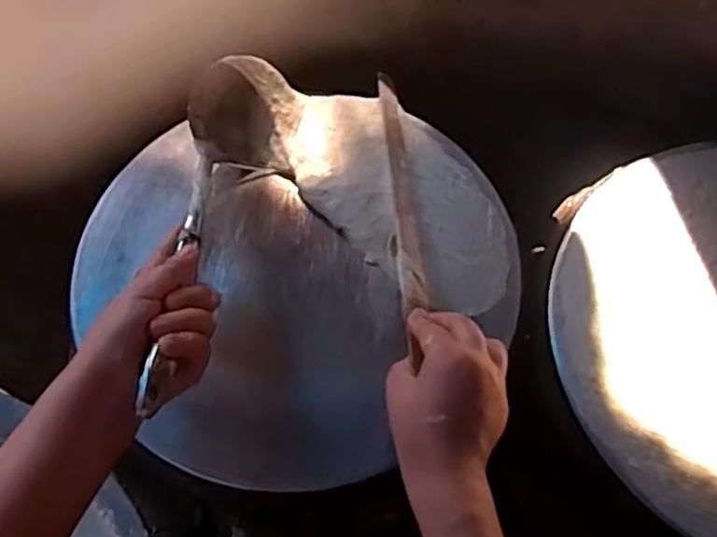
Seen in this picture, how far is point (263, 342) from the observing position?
54.7 cm

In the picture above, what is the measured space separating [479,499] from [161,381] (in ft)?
0.693

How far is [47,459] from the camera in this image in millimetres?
388

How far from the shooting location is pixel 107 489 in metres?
0.608

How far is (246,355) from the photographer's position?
0.541m

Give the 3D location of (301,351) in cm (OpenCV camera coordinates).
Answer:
(-4.6, 6.7, 54.5)

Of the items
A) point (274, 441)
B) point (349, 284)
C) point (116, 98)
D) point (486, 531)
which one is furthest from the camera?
point (116, 98)

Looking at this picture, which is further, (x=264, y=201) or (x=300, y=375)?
(x=264, y=201)

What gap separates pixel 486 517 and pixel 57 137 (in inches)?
32.58

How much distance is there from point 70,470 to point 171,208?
281 mm

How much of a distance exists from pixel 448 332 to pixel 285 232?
0.182m

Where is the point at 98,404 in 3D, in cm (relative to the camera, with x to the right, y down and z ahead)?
(-15.9, 8.3, 41.2)

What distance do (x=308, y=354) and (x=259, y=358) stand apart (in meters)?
0.040

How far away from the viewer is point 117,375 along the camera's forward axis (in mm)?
421

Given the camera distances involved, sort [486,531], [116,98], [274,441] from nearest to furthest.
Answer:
[486,531]
[274,441]
[116,98]

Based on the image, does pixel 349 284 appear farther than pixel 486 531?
Yes

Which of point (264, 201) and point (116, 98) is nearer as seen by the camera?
point (264, 201)

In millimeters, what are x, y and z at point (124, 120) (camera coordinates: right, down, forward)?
(-364, -230, 1052)

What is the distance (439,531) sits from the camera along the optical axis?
39.8 cm

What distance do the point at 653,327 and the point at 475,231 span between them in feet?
0.563

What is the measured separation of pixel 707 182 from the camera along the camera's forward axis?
61.5 cm

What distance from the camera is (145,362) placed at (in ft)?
1.401

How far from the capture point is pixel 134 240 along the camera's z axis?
60.0cm
